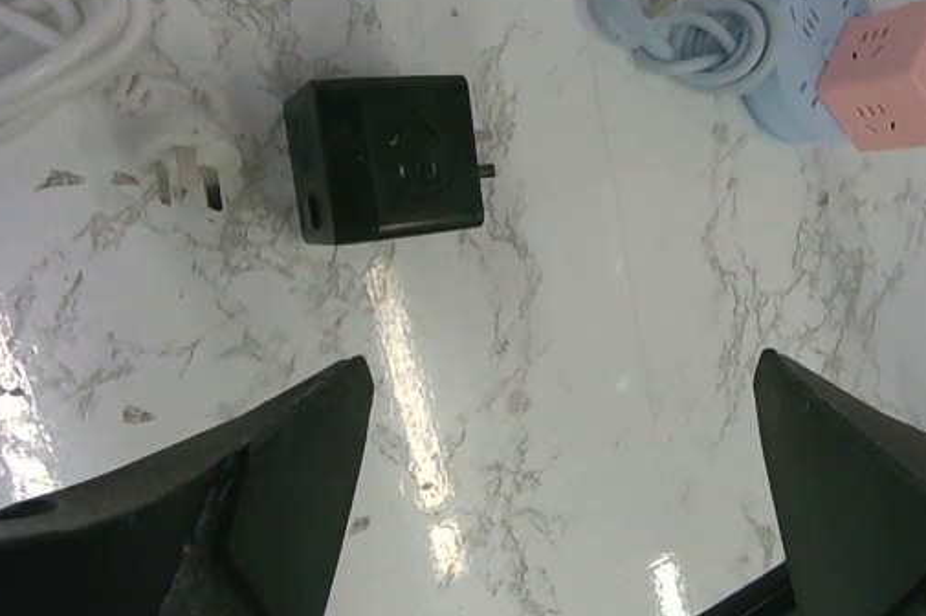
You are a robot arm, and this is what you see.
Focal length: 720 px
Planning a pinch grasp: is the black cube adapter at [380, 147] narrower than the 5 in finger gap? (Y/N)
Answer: Y
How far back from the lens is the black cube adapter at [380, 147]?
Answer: Estimated at 25.8 cm.
